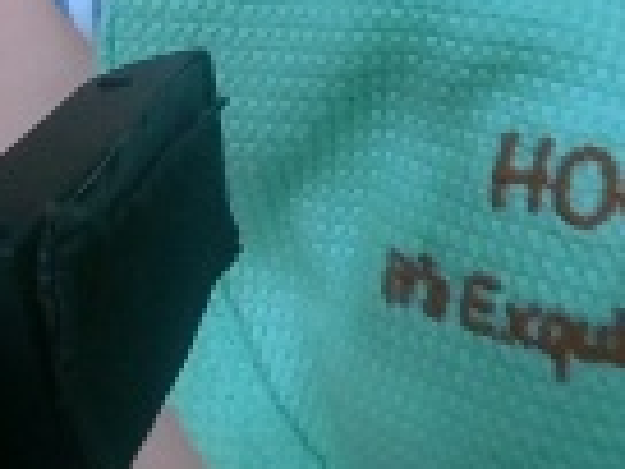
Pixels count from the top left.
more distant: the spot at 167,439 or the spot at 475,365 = spot at 167,439
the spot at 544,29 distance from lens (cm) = 13.3
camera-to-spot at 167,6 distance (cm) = 13.5
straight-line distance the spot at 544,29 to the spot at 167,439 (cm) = 9.2
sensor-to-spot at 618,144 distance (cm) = 13.2
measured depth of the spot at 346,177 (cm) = 14.1
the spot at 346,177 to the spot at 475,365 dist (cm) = 3.1
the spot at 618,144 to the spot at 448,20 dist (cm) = 2.9
